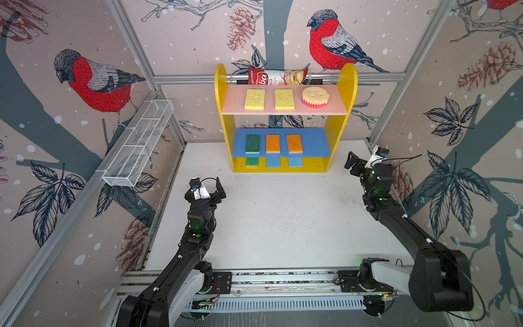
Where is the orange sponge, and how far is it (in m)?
(295, 145), 0.998 m
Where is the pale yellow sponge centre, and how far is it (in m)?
(273, 141), 1.015 m
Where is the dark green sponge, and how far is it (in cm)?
(252, 141), 100.5 cm
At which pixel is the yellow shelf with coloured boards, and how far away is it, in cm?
(269, 137), 102.5 cm
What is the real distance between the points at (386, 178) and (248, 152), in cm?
59.5
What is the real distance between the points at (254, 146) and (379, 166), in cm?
55.7
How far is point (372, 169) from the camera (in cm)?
64.5
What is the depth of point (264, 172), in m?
1.085
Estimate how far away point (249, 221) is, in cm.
90.5
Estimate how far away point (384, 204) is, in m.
0.609
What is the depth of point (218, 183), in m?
0.754
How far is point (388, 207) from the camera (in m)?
0.596
